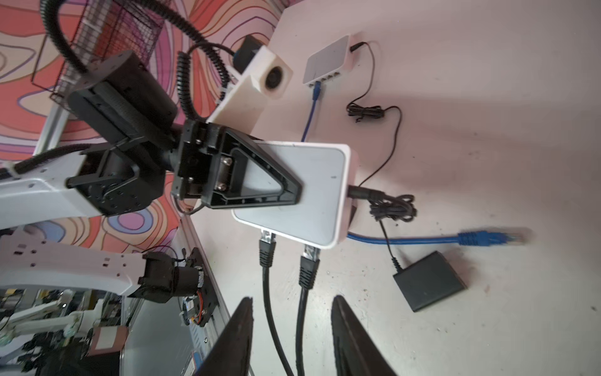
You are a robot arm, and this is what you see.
<question>If you faced the camera, which of your ears, left or right, would be nearer to the black power adapter at pixel (429, 279)?
Options: right | left</question>
<answer>left</answer>
<question>If I poke the black power adapter at pixel (429, 279) on its left side, will it slide toward the centre of the photo?
Options: no | yes</question>
<answer>no</answer>
